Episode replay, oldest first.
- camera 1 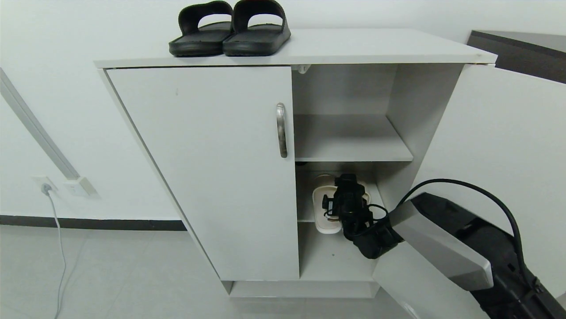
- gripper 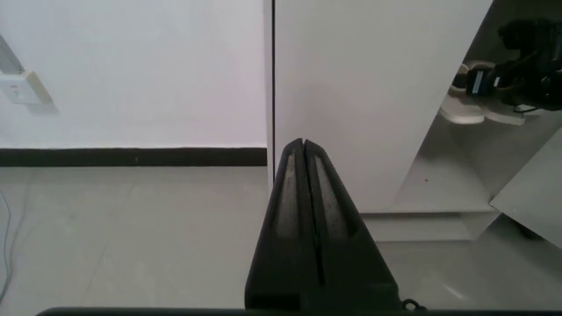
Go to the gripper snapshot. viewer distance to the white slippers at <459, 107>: 39.0 centimetres.
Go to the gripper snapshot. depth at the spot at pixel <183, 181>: 68.0 centimetres.
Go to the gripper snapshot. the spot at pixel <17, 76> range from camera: 52.9 centimetres.
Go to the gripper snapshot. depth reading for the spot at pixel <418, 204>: 51.0 centimetres.
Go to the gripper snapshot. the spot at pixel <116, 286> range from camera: 52.6 centimetres.
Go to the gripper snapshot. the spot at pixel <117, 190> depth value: 66.1 centimetres.
